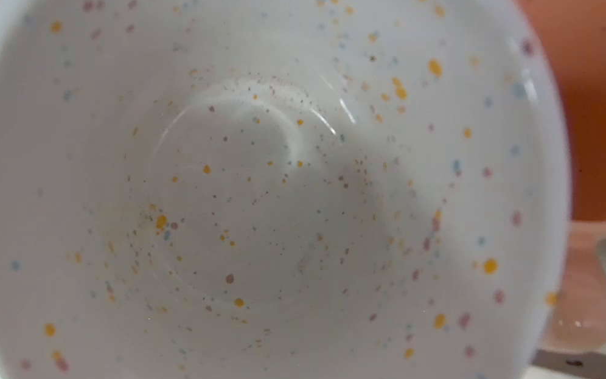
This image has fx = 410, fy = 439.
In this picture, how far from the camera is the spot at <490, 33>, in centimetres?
Depth: 6.2 centimetres.
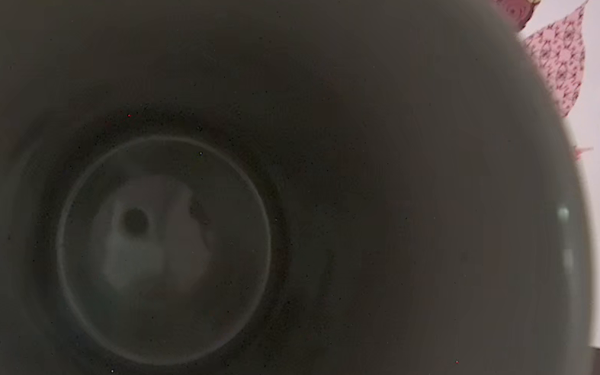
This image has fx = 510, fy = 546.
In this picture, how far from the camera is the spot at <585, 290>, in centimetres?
Depth: 6.0 centimetres.
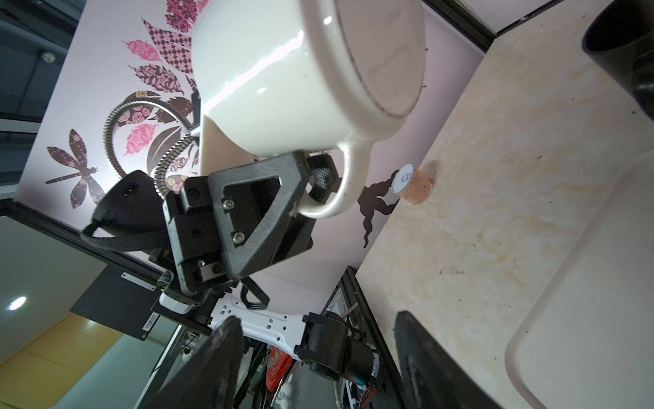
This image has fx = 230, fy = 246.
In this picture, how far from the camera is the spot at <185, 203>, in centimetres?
Depth: 14.8 centimetres.
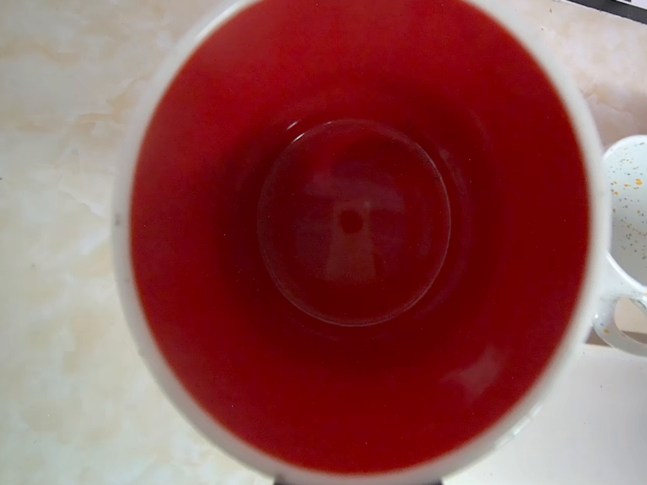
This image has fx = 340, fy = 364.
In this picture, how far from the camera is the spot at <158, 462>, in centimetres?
Depth: 23.3 centimetres.
